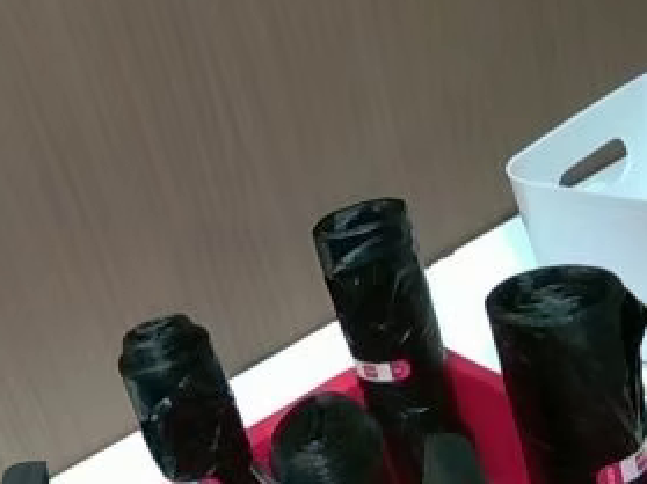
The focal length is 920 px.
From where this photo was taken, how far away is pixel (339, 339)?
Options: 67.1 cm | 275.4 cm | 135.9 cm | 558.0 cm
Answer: 67.1 cm
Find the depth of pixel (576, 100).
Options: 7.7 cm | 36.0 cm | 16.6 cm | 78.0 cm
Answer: 78.0 cm
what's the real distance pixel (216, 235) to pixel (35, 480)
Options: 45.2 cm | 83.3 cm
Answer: 45.2 cm
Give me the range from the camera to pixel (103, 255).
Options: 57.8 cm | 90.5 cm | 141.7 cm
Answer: 57.8 cm
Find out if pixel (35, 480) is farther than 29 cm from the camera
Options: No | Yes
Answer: No
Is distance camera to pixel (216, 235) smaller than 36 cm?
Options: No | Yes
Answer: No
